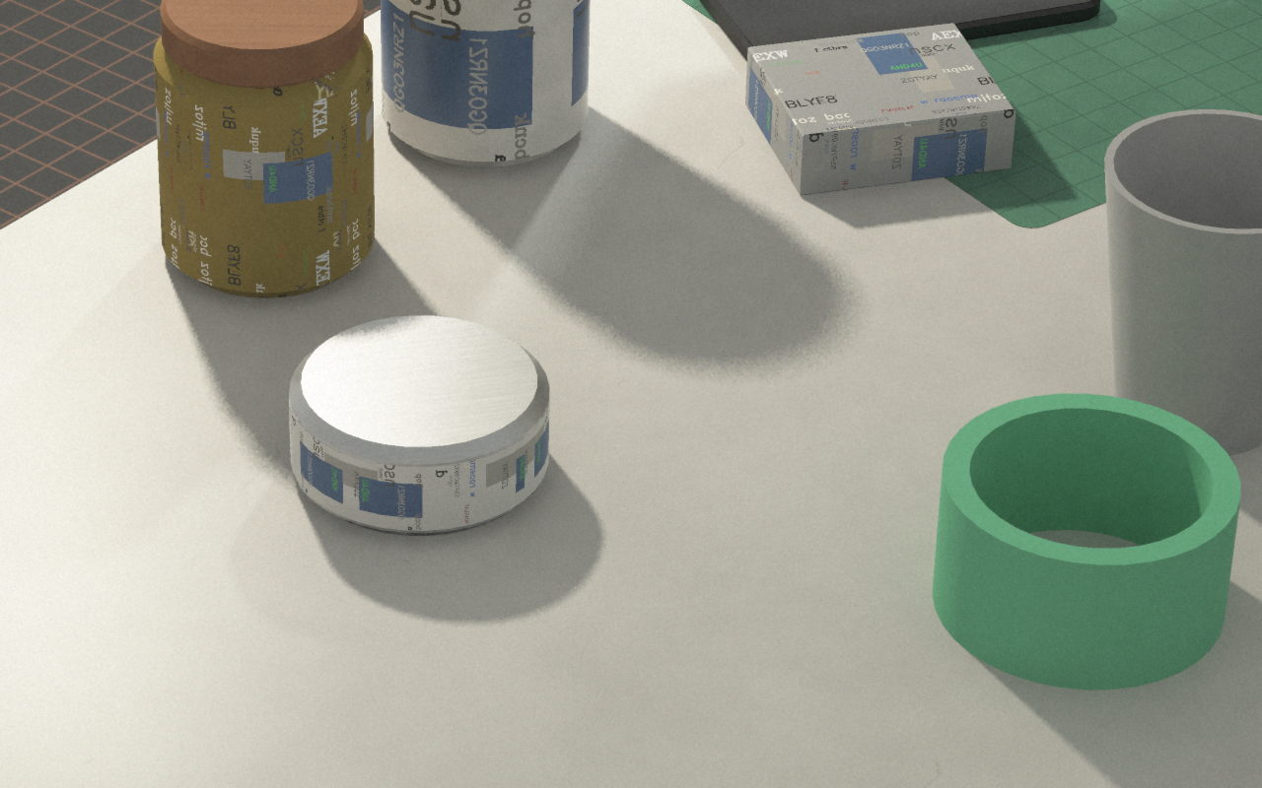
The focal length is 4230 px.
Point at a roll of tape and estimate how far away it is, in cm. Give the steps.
Position in the image: (1084, 591)
Opposite edges: (937, 528), (1232, 554)
Apparent size = √((1232 − 937)² + (554 − 528)²) = 296 px
Real size ≈ 9.1 cm
Depth = focal length × real size / apparent size = 4230 × 9.1 / 296 = 130.0 cm
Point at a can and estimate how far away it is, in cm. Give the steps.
Position in the image: (419, 425)
Opposite edges: (290, 425), (548, 425)
Apparent size = 548 − 290 = 258 px
Real size ≈ 8.3 cm
Depth = focal length × real size / apparent size = 4230 × 8.3 / 258 = 136.1 cm
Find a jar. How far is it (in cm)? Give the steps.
Position in the image: (265, 142)
Opposite edges: (158, 149), (373, 147)
Apparent size = √((373 − 158)² + (149 − 147)²) = 215 px
Real size ≈ 7.4 cm
Depth = focal length × real size / apparent size = 4230 × 7.4 / 215 = 145.6 cm
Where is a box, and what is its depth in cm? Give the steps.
Position in the image: (878, 108)
Opposite edges: (757, 123), (1002, 94)
Apparent size = √((1002 − 757)² + (123 − 94)²) = 247 px
Real size ≈ 9.2 cm
Depth = focal length × real size / apparent size = 4230 × 9.2 / 247 = 157.6 cm
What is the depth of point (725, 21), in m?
1.639
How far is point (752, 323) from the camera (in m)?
1.474
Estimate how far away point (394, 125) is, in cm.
156.1
